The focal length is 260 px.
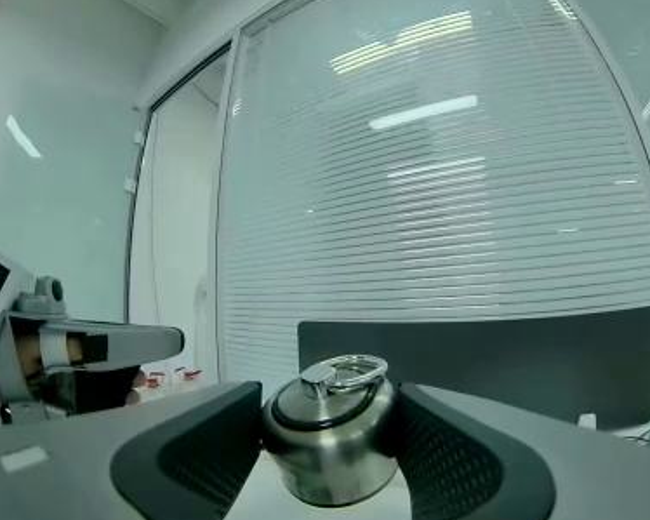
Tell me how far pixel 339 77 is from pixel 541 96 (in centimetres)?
55.0

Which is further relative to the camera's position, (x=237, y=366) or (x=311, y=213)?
(x=237, y=366)

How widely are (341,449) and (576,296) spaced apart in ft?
1.834

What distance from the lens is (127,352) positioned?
0.166m

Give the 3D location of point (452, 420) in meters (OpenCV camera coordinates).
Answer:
(0.034, 0.043, 0.060)

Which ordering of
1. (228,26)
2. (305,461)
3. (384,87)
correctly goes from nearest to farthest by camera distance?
(305,461)
(384,87)
(228,26)

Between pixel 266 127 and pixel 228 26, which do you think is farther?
pixel 228 26

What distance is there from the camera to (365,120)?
2.094 ft

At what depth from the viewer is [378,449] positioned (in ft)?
0.258

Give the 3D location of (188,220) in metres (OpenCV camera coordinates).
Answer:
(-1.035, -0.300, 1.858)

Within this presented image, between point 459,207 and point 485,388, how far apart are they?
36.5 centimetres

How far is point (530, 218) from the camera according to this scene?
17.02 inches

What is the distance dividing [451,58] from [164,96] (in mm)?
1637

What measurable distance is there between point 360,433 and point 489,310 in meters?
0.495

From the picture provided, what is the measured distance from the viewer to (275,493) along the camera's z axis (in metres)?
0.333

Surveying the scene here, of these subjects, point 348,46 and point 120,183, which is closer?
point 348,46

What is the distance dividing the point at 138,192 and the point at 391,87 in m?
1.525

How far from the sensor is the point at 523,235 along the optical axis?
0.438m

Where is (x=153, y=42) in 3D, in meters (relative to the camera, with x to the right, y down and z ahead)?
(-1.338, -1.663, 1.463)

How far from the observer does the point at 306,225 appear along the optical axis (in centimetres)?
69.5

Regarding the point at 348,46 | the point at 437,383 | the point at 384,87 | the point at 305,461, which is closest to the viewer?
the point at 305,461

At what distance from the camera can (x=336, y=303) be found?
2.060ft

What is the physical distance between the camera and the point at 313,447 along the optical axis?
0.245 feet
